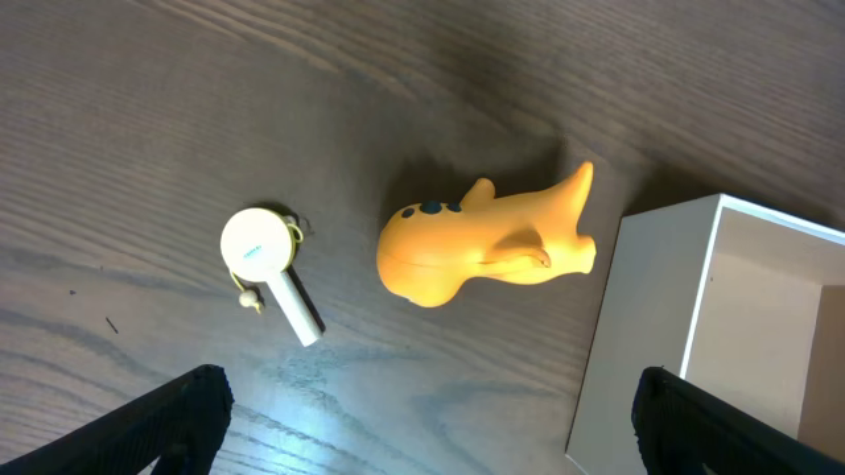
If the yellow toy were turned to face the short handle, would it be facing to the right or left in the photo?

left

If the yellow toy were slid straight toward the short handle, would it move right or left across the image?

left

